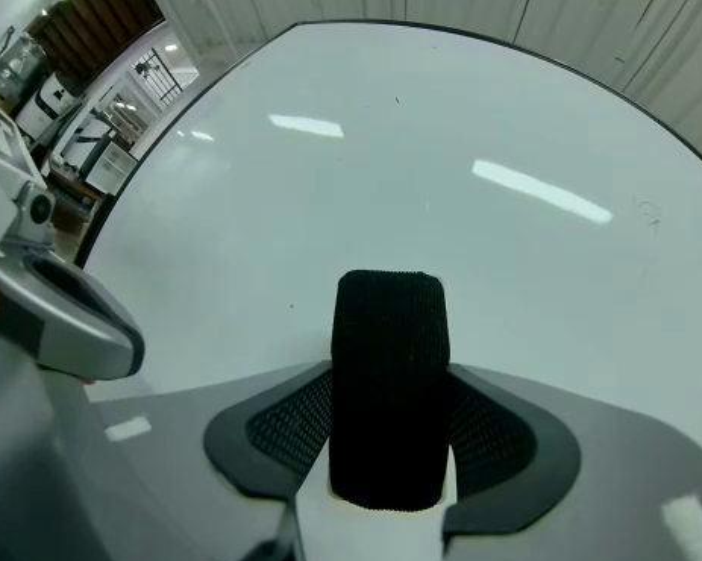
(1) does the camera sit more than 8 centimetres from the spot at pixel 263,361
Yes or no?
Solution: Yes.
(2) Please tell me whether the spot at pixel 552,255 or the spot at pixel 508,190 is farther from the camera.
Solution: The spot at pixel 508,190.
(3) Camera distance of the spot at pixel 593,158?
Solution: 14 centimetres.
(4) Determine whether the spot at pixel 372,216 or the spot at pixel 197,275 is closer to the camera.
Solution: The spot at pixel 372,216.
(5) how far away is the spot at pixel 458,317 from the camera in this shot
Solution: 15 centimetres.
